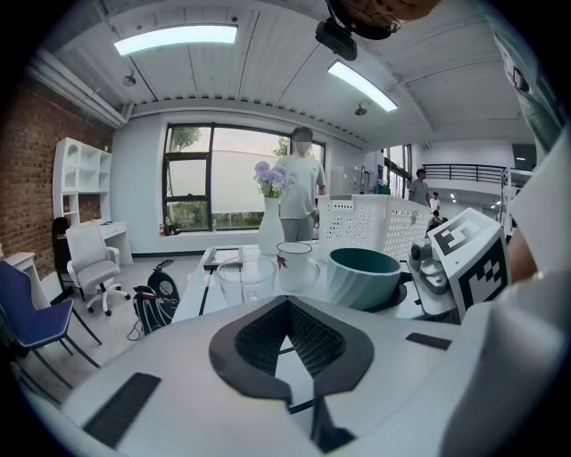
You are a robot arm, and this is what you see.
<question>The white mug @ (295, 260) is how far from the camera?</question>
<answer>26 cm</answer>
<question>The white perforated basket @ (367, 223) is how far from the camera?</question>
<answer>26 cm</answer>
<question>The person @ (302, 179) is how far from the camera?</question>
<answer>124 cm</answer>
<question>The surface at (163, 280) is how far from the camera?</question>
<answer>93 cm</answer>
<question>The surface at (328, 119) is how far from the camera?</question>
<answer>236 cm</answer>
<question>The surface at (265, 216) is how far from the camera?</question>
<answer>48 cm</answer>
<question>I want to know how far the surface at (200, 234) is from the camera.</question>
<answer>231 cm</answer>
